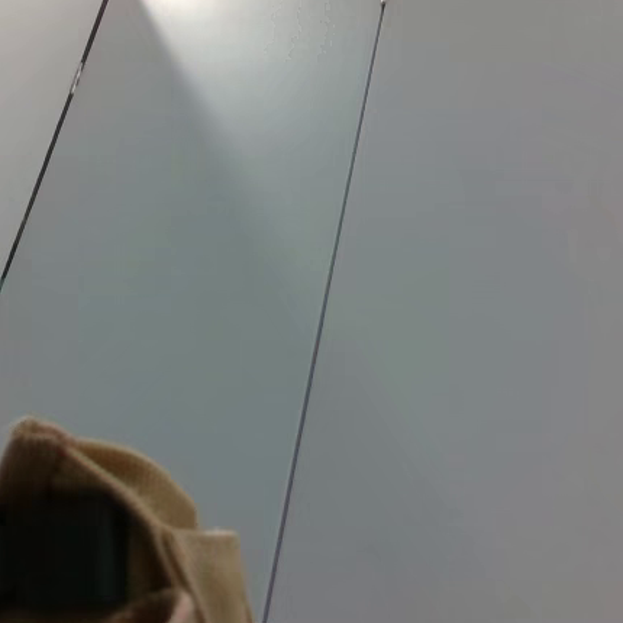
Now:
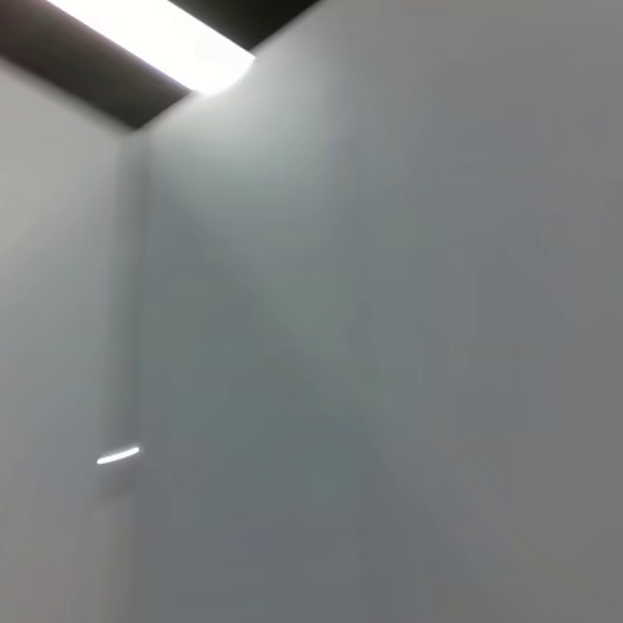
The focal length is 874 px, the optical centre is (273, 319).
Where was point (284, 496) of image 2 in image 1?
[202, 390]
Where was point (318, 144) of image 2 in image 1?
out of view
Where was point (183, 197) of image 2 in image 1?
[156, 28]
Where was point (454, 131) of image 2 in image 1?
[523, 5]
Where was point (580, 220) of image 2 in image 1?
out of view
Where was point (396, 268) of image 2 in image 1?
[409, 152]
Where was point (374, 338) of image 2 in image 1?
[362, 228]
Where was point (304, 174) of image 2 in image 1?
[317, 26]
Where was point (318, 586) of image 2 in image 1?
[220, 502]
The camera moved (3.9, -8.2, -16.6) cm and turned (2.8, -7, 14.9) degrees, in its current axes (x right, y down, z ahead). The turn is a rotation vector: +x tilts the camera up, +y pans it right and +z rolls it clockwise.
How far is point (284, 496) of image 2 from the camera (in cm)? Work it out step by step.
Same point in image 1: (202, 390)
Lens distortion: small
Without the rotation = (202, 390) rotated by (-2.8, 7, -14.9) degrees = (334, 435)
Disparity in y = 435 − 496 = -61 px
Pixels from centre = 435 − 319 = 116 px
Depth = (focal length × move down − pixels from centre × move ahead) / disparity = (874 × (-8.2) − 116 × (-16.6)) / (-61) = (-7166.8 − (-1925.6)) / (-61) = -5241.2 / (-61) = 85.9 cm
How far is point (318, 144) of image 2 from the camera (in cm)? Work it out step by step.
Same point in image 1: out of view, so can't triangulate
Estimated depth ≈ 98.1 cm
